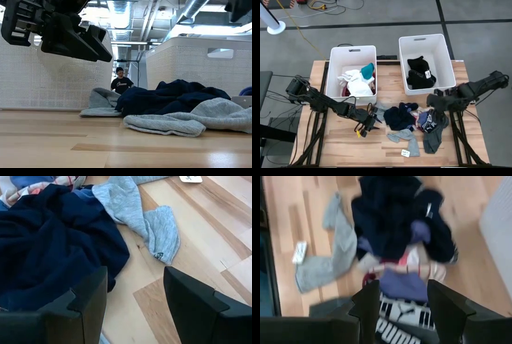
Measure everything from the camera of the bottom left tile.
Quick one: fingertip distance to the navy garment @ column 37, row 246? 134 mm
